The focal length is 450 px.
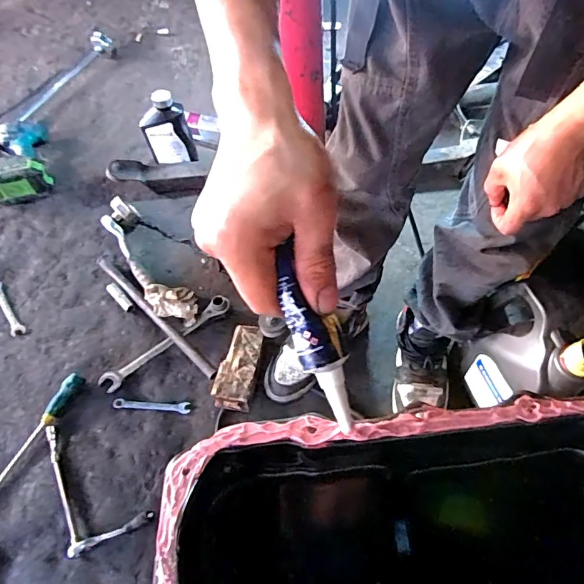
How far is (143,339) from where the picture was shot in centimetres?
97.7

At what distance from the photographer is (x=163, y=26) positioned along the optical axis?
5.585ft

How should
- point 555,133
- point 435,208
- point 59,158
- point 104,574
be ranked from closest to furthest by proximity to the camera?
1. point 555,133
2. point 104,574
3. point 435,208
4. point 59,158

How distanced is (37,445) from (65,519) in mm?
149

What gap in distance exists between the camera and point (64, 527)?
789 millimetres

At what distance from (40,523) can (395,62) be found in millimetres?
868

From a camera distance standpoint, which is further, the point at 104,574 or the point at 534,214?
the point at 104,574

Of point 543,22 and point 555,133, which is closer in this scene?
point 543,22

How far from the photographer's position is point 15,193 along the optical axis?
3.965ft

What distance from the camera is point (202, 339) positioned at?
0.954 m

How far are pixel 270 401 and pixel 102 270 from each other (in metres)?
0.511

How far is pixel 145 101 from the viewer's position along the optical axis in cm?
145.5

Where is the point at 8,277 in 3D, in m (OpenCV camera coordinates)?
(-0.624, -0.034, 1.075)

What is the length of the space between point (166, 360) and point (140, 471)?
215 millimetres

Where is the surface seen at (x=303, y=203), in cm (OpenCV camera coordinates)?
(0.7, -4.5, 22.9)

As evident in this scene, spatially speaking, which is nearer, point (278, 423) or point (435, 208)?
point (278, 423)

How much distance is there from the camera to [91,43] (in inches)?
63.42

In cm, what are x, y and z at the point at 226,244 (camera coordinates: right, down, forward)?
(-3.2, -2.5, 23.3)

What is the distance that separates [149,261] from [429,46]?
2.677 ft

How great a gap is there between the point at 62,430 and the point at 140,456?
15.8 centimetres

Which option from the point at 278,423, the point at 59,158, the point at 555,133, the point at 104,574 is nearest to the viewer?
the point at 278,423

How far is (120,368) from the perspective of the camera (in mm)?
933

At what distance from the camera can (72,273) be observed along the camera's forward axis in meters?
1.076
